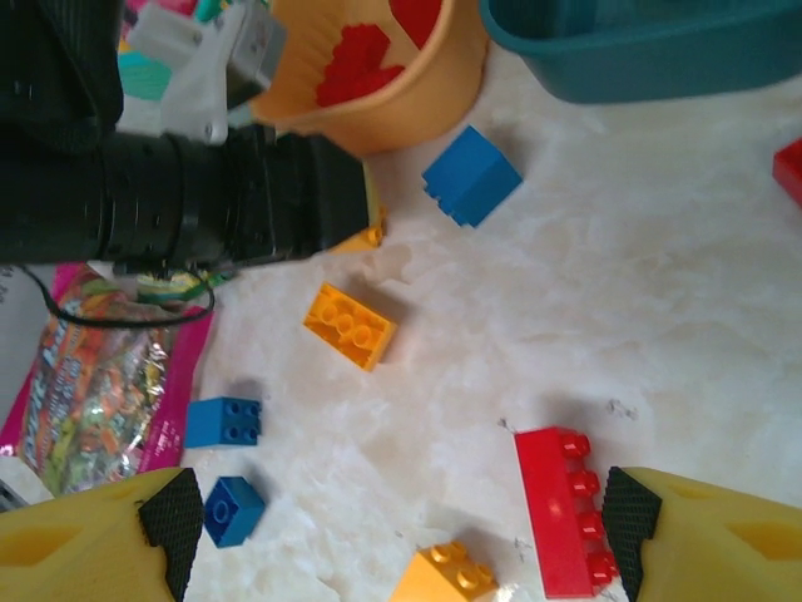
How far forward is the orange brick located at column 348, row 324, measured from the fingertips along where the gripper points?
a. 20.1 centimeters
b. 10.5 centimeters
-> a.
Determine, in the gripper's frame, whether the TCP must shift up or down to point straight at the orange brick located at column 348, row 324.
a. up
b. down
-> b.
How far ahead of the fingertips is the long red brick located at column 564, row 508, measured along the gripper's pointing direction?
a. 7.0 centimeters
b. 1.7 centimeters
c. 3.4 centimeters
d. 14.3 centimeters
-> a.
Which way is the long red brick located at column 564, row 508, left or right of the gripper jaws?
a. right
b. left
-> a.
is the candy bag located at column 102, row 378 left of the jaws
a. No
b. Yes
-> b.
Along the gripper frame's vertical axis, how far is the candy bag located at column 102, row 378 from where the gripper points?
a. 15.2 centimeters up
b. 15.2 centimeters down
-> b.
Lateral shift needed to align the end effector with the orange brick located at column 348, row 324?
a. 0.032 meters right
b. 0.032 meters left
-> b.
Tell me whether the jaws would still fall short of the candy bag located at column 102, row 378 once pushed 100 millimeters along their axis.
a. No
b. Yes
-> b.
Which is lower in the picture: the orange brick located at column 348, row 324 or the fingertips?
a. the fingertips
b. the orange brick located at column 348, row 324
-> a.
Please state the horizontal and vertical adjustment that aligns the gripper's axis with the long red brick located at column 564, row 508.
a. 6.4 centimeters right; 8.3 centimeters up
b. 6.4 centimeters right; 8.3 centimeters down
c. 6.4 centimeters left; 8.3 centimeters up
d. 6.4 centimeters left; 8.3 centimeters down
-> b.
